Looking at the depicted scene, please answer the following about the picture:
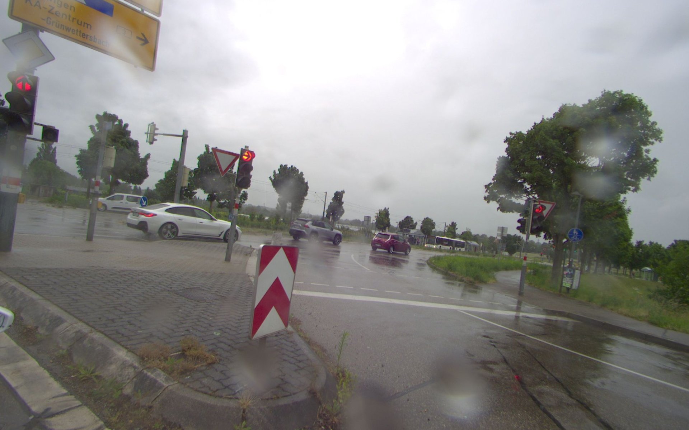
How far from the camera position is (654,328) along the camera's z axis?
987 centimetres

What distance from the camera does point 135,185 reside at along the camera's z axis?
38.9m

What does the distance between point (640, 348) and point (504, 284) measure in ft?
31.5

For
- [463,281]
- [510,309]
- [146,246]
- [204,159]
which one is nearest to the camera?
[510,309]

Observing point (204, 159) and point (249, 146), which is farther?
point (204, 159)

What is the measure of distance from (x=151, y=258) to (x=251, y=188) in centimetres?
321

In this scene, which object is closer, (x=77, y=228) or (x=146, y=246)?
(x=146, y=246)

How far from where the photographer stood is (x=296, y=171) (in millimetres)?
51503

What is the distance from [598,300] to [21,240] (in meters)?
19.7

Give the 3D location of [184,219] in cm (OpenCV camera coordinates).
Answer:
(-659, -21, 1447)

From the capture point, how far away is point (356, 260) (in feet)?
59.8

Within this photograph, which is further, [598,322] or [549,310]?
[549,310]

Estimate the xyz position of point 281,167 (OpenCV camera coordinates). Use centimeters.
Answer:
(-948, -803, 5174)

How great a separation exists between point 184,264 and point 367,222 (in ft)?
182

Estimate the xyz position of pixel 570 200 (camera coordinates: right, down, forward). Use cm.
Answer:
(1154, -121, 1821)

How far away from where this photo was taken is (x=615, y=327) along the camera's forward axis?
9.37 meters

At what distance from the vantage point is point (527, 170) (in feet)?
60.6

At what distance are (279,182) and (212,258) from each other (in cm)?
4046

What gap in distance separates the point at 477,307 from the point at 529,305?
3429 mm

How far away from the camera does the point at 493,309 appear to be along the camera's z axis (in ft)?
31.8

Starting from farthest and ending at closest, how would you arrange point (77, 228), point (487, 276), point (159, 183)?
point (159, 183)
point (487, 276)
point (77, 228)

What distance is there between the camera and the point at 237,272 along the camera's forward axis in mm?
9035

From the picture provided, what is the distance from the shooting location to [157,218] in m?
13.6
